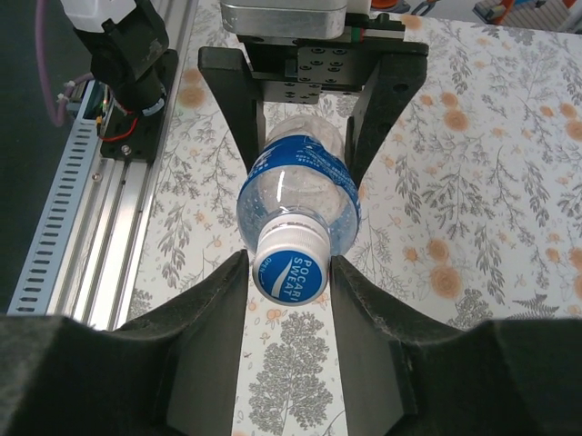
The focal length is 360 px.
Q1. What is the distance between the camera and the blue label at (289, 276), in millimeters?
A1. Roughly 136 mm

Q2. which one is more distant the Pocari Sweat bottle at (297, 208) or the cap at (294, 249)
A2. The Pocari Sweat bottle

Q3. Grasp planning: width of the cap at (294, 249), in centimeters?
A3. Roughly 2.7 cm

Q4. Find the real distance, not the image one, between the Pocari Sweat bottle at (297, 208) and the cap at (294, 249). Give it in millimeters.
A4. Roughly 30 mm

